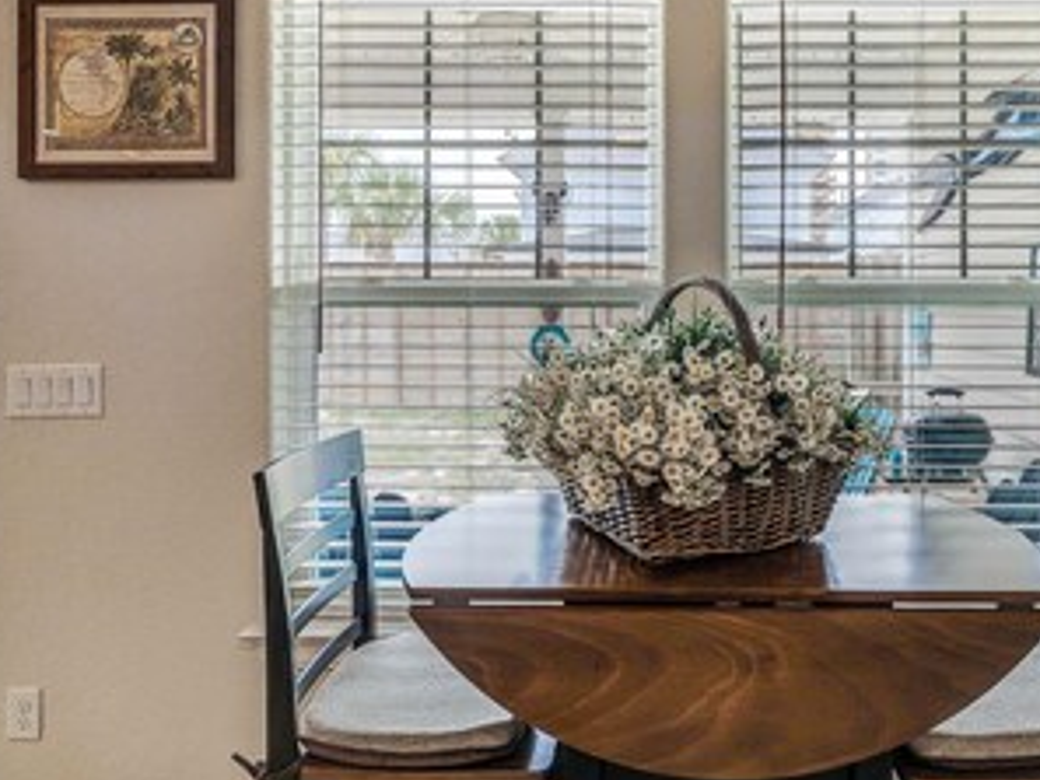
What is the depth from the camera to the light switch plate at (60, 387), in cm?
215.0
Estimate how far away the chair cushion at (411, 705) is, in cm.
154.7
